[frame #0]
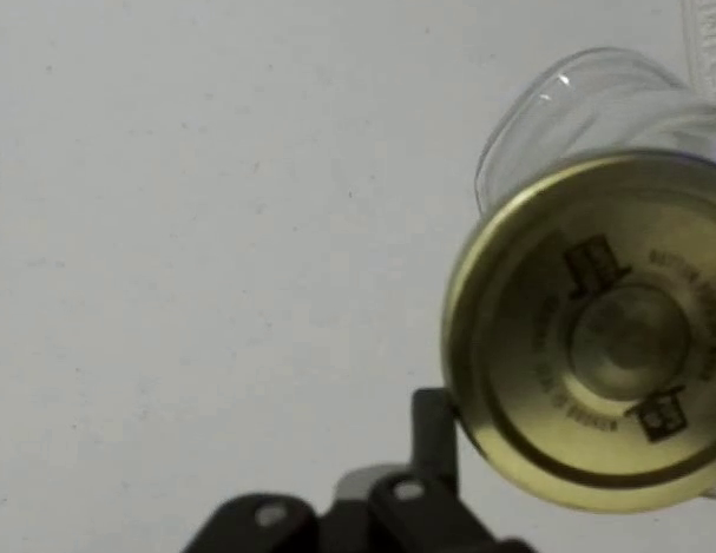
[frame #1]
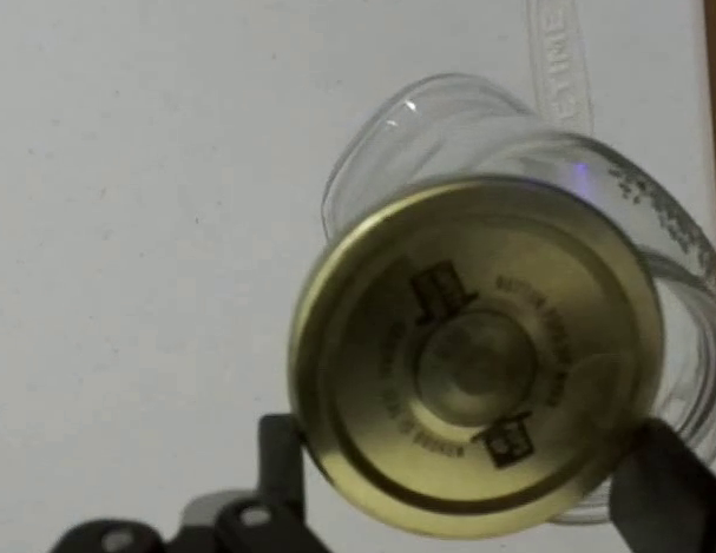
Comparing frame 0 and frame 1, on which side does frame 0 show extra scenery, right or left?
left
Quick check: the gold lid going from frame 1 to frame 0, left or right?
right
